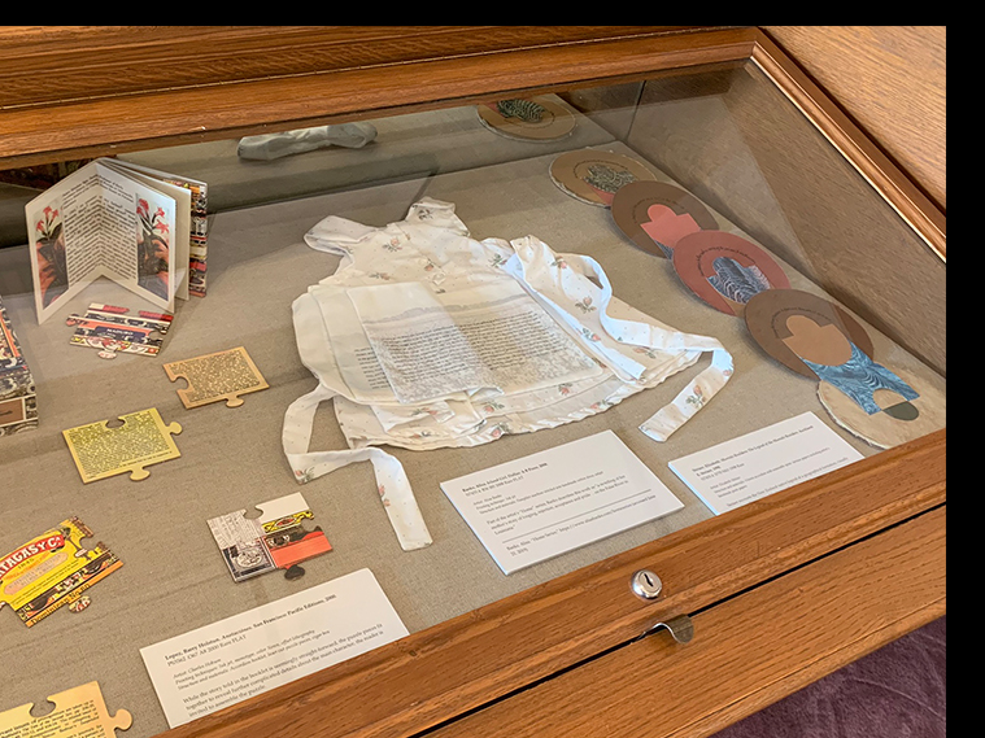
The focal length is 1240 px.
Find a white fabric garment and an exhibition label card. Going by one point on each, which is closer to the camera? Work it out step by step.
White fabric garment: at (470, 346), depth ~ 115.0 cm
Exhibition label card: at (269, 645), depth ~ 90.2 cm
Depths: 90.2 < 115.0
Closer: exhibition label card
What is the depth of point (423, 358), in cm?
113.8
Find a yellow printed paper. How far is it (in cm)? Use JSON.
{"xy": [48, 729], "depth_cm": 84.0}
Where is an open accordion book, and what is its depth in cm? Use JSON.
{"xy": [116, 234], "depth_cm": 114.9}
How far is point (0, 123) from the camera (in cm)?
103.4
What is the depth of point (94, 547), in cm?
95.9
